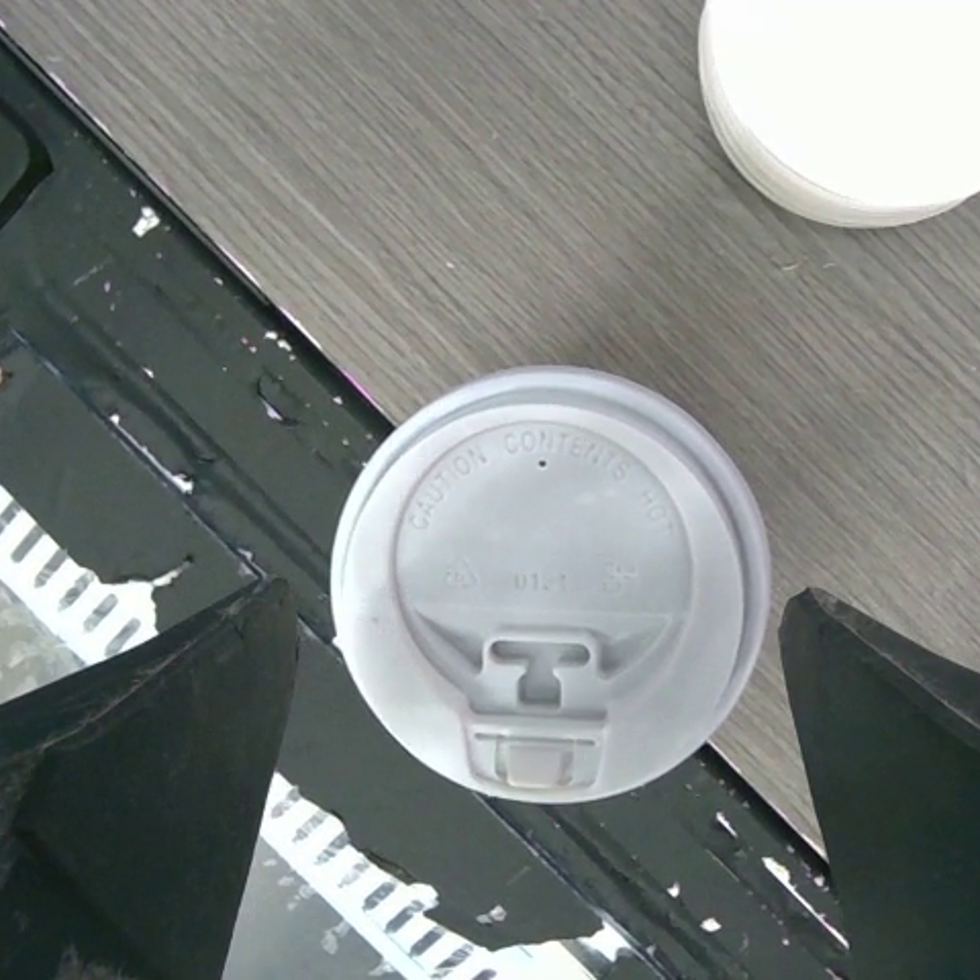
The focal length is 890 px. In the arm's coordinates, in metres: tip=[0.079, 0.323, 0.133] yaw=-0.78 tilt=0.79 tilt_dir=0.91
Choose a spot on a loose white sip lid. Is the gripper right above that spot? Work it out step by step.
Loose white sip lid: at (548, 584)
Going straight down, the gripper lands at: (547, 591)
Error right in the image ≈ 0.000 m
Error up in the image ≈ 0.001 m
Image right, in the arm's axes = (cos(yaw), sin(yaw)) = (cos(-0.78), sin(-0.78)) = (0.711, -0.703)
Image up, in the arm's axes = (-sin(yaw), cos(yaw)) = (0.703, 0.711)
Move = error right × image right + error up × image up = 0.000 × (0.711, -0.703) + 0.001 × (0.703, 0.711) = (0.001, 0.001) m
Goal = tip + move = (0.079, 0.323) + (0.001, 0.001) = (0.080, 0.324) m
Length of the move = √(0.001² + 0.001²) = 0.001 m
Lined up (within 0.02 m)? 0.001 < 0.02, so yes
